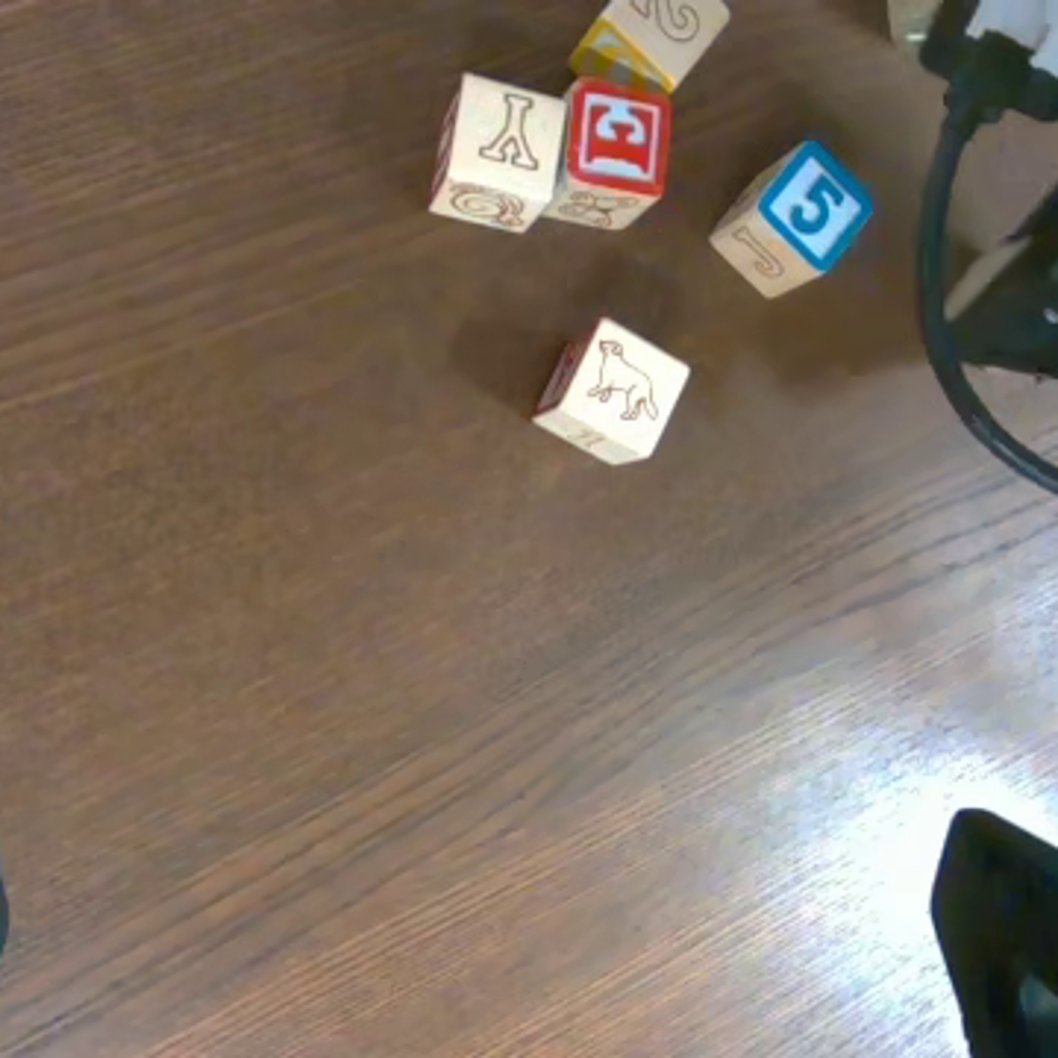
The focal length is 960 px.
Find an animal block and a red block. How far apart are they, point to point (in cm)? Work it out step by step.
Animal block: pixel (612, 389), depth ≈ 26.8 cm
Red block: pixel (618, 157), depth ≈ 27.0 cm
Difference in the image plane ≈ 6.6 cm
Depth difference = 27.0 - 26.8 = 0.2 cm
Distance = √(difference in the image plane² + depth difference²) = √(6.6² + 0.2²) = 6.6 cm
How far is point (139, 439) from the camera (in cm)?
26.8
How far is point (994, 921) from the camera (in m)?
0.086
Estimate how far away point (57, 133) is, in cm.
26.5
